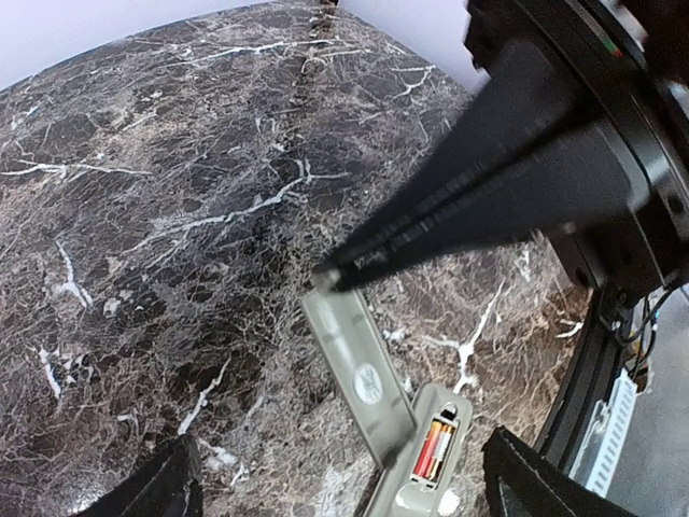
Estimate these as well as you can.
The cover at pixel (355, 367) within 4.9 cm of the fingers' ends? Yes
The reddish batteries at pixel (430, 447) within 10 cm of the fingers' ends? No
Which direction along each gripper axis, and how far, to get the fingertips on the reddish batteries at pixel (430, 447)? Right: 6.4 cm / down: 12.9 cm / forward: 9.7 cm
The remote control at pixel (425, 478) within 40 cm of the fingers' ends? Yes
